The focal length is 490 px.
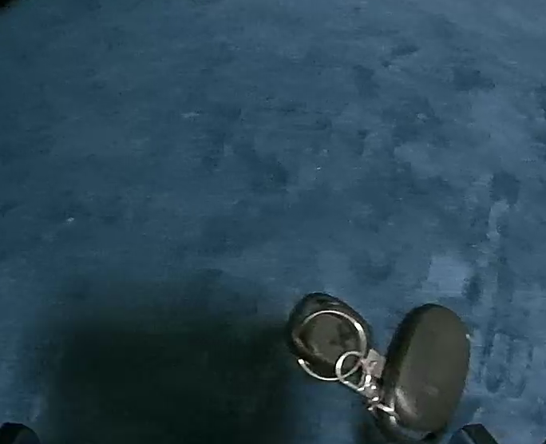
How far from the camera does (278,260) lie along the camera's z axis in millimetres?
179

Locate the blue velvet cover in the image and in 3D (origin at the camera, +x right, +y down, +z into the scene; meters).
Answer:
[212, 77], at (-0.025, -0.062, 0.201)

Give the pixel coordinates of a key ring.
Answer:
[420, 376]

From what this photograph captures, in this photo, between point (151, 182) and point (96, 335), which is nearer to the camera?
point (96, 335)

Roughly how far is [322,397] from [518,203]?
13.3cm

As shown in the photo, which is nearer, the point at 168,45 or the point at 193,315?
the point at 193,315

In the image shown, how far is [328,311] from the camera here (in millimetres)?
172

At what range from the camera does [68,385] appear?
147mm

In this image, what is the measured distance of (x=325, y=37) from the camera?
223 mm

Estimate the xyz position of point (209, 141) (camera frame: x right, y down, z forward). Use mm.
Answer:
(-24, -32, 190)

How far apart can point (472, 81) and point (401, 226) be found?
0.328 ft

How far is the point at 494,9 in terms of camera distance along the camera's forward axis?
0.870 ft

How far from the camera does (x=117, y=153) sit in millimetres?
180

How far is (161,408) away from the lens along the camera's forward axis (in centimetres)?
15.2

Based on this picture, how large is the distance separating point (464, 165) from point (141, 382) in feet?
0.545

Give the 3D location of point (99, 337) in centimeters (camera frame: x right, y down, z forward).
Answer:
(-5.8, 3.8, 15.5)

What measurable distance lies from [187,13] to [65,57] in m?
0.059

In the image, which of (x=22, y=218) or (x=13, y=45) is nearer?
(x=22, y=218)

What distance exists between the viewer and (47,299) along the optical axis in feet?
0.508
